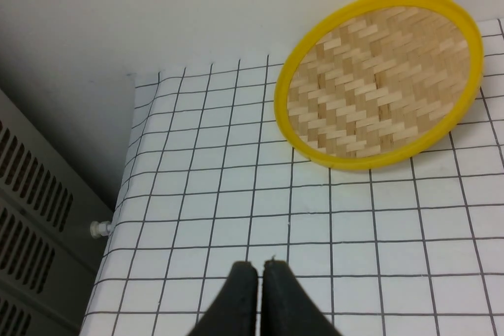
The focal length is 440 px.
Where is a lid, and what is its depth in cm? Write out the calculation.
Pixel: (378, 83)
Edge pixels: (275, 85), (479, 85)
Size in the image = 479 - 275 = 204 px
Real size: about 26.3 cm
Distance from the camera = focal length * real size / size in the image = 440 * 26.3 / 204 = 56.7 cm
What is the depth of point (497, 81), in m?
0.573
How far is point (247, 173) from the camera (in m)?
0.587
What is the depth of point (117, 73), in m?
0.772
